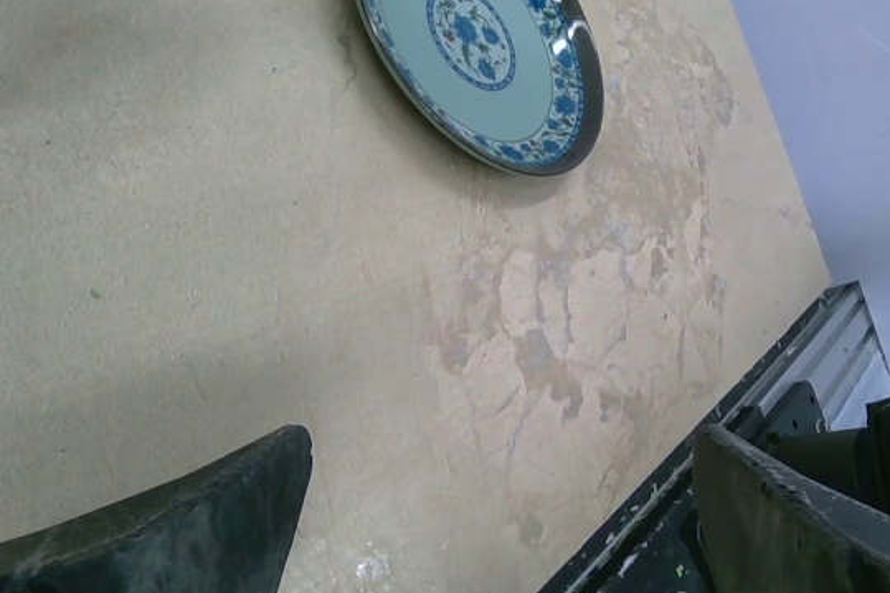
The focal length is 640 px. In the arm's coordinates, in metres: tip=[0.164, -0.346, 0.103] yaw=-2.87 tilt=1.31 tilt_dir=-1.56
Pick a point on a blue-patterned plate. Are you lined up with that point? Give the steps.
Blue-patterned plate: pixel (474, 20)
Where the gripper would land if lowered vertically: (317, 482)
Offset right in the picture ≈ 0.044 m
Offset up in the picture ≈ 0.220 m
Picture right, in the arm's axes = (cos(yaw), sin(yaw)) = (cos(-2.87), sin(-2.87)) = (-0.963, -0.268)
Picture up, in the arm's axes = (-sin(yaw), cos(yaw)) = (0.268, -0.963)
Move = offset right × picture right + offset up × picture up = 0.044 × (-0.963, -0.268) + 0.220 × (0.268, -0.963) = (0.017, -0.224) m
Goal = tip + move = (0.164, -0.346) + (0.017, -0.224) = (0.181, -0.570) m
Length of the move = √(0.017² + (-0.224)²) = 0.225 m
Lined up (within 0.02 m)? 0.225 ≥ 0.02, so no
